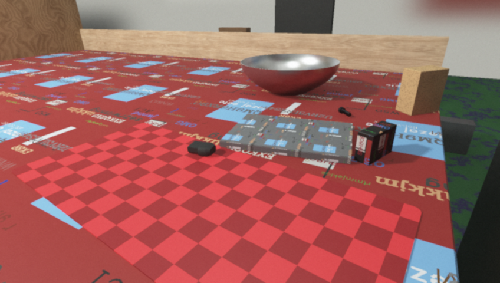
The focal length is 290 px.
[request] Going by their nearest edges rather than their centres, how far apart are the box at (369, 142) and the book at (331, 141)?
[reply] 4 mm
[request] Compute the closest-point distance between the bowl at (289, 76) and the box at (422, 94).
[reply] 136 mm
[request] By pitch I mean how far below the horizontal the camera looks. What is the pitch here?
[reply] 25°
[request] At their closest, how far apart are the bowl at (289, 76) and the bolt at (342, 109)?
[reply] 88 mm
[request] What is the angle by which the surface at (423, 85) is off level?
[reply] 90°
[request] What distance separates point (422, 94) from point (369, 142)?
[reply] 252 mm
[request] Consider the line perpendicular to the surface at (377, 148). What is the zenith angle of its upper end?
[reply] 90°
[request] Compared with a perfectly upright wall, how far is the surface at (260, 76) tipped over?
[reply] 26°
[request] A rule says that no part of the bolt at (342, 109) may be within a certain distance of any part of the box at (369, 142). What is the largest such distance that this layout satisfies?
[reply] 126 mm
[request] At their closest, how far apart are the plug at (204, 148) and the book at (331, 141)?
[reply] 14 mm
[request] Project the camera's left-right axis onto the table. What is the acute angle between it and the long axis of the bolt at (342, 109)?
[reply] 76°
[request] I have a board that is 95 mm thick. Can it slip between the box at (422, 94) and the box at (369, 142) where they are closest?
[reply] yes
